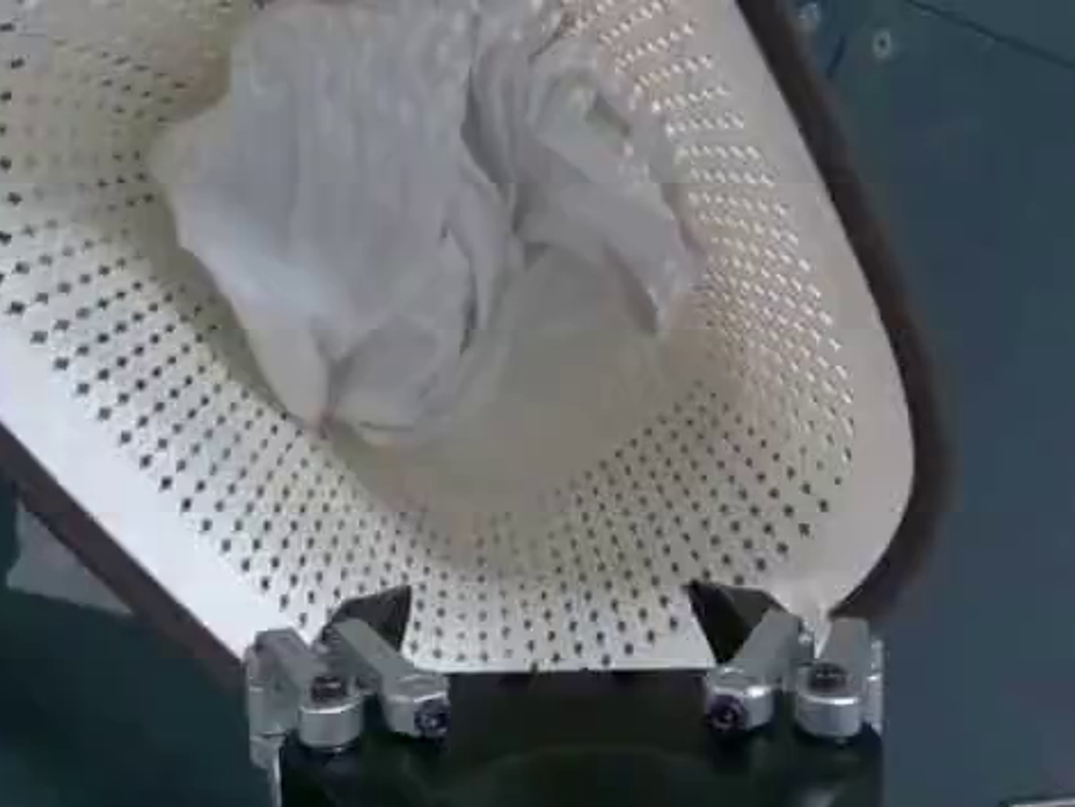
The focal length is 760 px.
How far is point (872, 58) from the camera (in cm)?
42.7
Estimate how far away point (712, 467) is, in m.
0.37
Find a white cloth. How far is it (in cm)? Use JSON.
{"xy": [419, 202], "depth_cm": 33.4}
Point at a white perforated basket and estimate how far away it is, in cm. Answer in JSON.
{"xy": [703, 460], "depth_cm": 37.3}
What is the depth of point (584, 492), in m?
0.41
